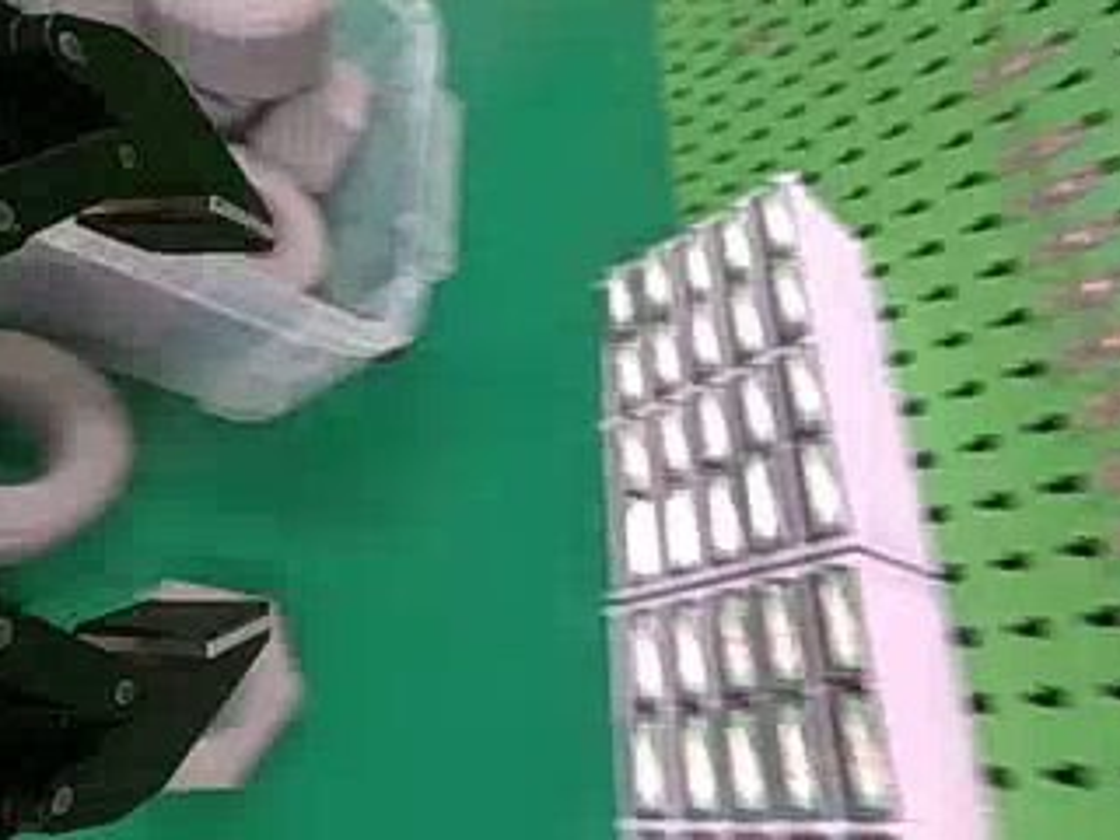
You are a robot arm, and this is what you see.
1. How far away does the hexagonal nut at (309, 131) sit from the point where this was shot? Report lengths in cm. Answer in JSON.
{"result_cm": 46}
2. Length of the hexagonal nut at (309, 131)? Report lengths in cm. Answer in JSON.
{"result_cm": 8}
